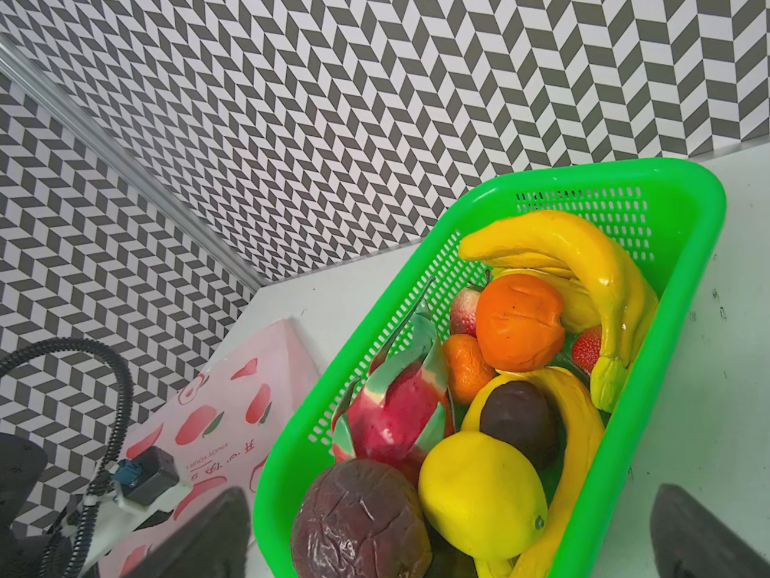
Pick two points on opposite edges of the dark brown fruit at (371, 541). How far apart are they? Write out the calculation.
True span ≈ 7.8 cm
Edges: (298, 512), (429, 564)
Span in pixels = √((429 - 298)² + (564 - 512)²) = 141 px
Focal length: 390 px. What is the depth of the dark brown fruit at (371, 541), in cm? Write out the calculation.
Depth = focal length · true span / span in pixels = 390 · 7.8 / 141 = 21.6 cm
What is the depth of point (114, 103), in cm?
66.9
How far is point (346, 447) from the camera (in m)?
0.284
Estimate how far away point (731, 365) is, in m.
0.278
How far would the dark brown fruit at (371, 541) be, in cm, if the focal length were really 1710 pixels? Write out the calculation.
Depth = focal length · true span / span in pixels = 1710 · 7.8 / 141 = 94.6 cm
